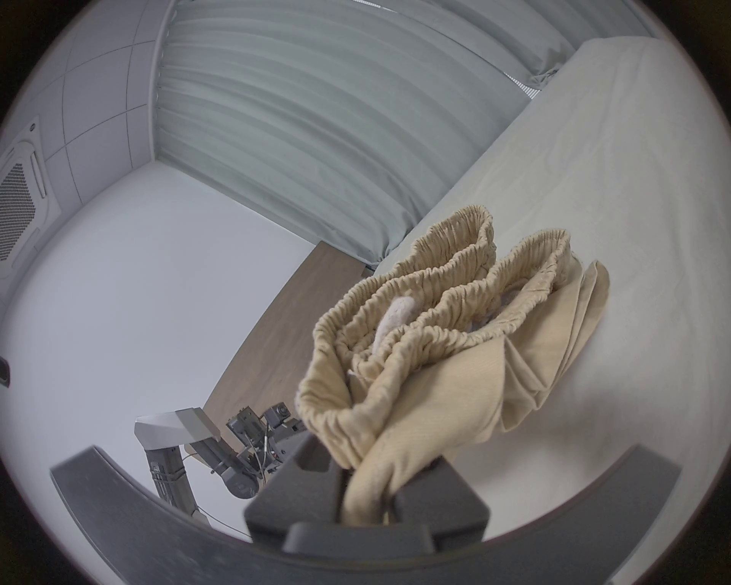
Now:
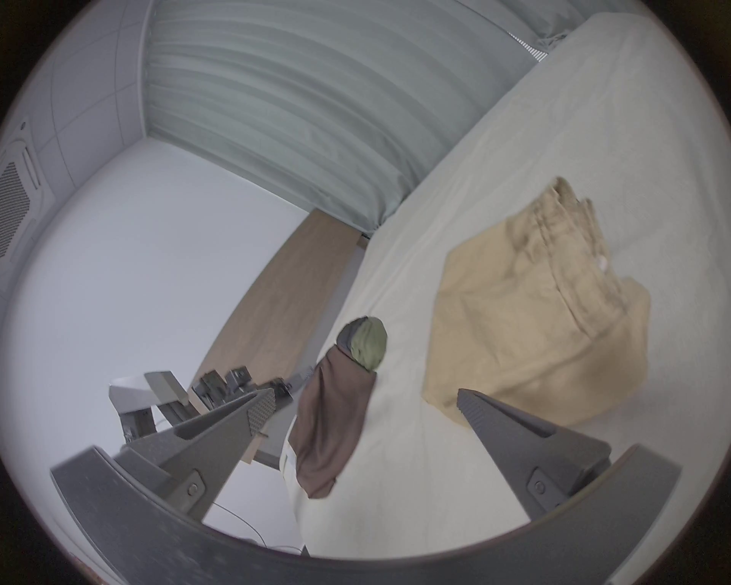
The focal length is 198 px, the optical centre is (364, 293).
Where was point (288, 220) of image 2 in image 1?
[295, 252]
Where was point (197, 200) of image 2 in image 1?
[205, 229]
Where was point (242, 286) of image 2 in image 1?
[252, 317]
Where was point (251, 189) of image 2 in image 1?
[259, 220]
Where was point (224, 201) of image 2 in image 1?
[233, 231]
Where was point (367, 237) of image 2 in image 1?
[371, 268]
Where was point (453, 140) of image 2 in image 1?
[453, 178]
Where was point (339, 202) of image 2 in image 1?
[345, 235]
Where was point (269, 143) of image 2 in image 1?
[278, 177]
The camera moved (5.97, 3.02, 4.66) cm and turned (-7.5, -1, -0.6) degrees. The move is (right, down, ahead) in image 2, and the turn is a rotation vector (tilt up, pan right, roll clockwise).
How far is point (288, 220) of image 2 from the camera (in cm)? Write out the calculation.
In image 1: (295, 252)
Lens distortion: small
Corrected for the turn = (295, 252) rotated by (7.5, 1, 0.6) degrees = (297, 224)
Shift in x = 297 − 288 = 9 px, too small to triangulate
Estimated depth ≈ 126.9 cm
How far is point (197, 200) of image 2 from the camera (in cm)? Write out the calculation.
In image 1: (205, 229)
Lens distortion: too large to triangulate
Estimated depth ≈ 102.2 cm
